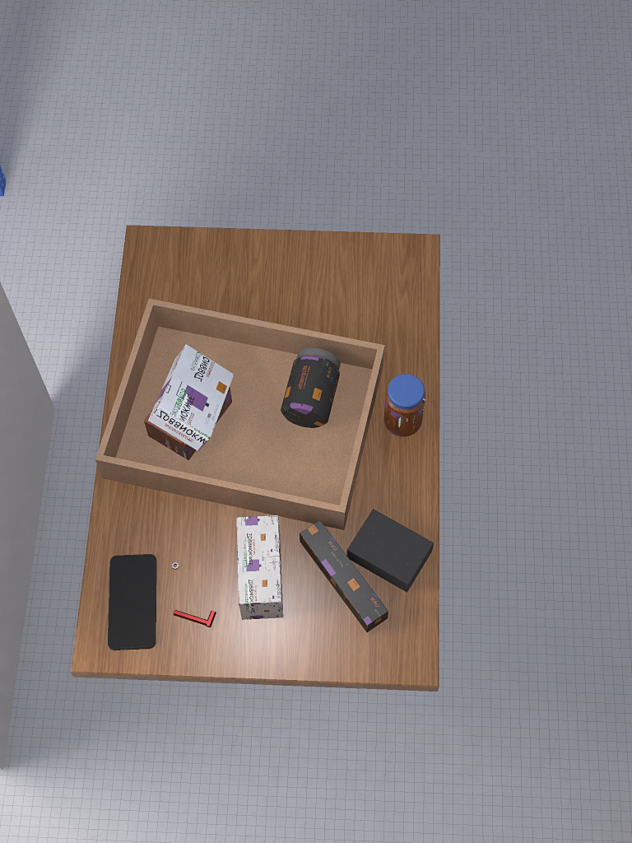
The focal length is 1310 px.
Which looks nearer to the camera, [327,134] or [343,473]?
[343,473]

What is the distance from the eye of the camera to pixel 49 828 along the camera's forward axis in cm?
264.9

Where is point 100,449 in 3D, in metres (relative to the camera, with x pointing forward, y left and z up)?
(2.065, 0.338, -0.045)

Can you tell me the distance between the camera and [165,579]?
205.1cm

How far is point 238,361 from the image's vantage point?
87.06 inches

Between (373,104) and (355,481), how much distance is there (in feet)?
5.299

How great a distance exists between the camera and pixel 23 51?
351.4 cm

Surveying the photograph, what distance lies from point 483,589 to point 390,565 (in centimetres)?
88.8

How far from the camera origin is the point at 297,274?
7.505 feet

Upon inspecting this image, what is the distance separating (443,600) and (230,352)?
907 millimetres

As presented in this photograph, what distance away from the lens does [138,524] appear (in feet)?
6.859

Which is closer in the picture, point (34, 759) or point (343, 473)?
point (343, 473)

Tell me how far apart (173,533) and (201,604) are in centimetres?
12.8

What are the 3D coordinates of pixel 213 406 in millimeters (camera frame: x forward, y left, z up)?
(2063, 161, 24)

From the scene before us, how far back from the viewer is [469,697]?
108.43 inches

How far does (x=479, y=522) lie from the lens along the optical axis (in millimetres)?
2922
